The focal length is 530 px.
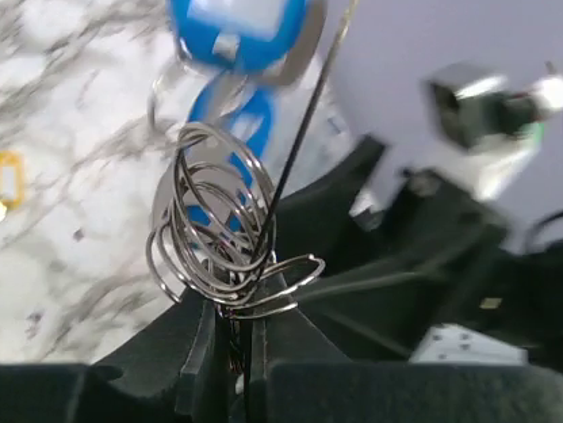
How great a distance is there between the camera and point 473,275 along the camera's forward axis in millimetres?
243

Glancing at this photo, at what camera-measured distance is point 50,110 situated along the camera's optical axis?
18.29 inches

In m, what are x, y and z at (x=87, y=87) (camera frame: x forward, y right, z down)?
(0.495, -0.184, -0.117)

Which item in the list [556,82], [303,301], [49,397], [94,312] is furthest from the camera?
[94,312]

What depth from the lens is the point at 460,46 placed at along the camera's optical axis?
686 mm

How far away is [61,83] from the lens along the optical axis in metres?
0.477

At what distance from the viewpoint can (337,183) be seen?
326 millimetres

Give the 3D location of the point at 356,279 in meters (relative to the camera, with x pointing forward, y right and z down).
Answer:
(0.244, 0.034, 0.031)

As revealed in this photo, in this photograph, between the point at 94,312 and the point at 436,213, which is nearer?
the point at 436,213

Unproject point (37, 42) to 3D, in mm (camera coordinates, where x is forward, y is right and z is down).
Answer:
(466, -220, -152)

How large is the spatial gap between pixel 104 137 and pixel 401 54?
1.424 ft

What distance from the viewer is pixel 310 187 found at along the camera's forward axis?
335 mm

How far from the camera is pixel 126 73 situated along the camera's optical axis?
53.0 cm

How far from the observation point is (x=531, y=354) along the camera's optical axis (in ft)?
1.122

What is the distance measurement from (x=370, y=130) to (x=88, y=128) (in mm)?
449

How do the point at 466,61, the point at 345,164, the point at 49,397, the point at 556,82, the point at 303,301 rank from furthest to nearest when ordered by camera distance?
the point at 466,61, the point at 345,164, the point at 556,82, the point at 303,301, the point at 49,397

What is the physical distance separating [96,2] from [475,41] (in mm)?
458

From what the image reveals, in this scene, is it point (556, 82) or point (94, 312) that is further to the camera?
point (94, 312)

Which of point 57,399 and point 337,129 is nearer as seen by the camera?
point 57,399

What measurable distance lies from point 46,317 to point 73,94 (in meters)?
0.203

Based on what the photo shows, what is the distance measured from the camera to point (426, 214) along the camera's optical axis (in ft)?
0.914

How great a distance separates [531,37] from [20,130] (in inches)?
22.54

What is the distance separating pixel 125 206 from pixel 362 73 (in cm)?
43.2
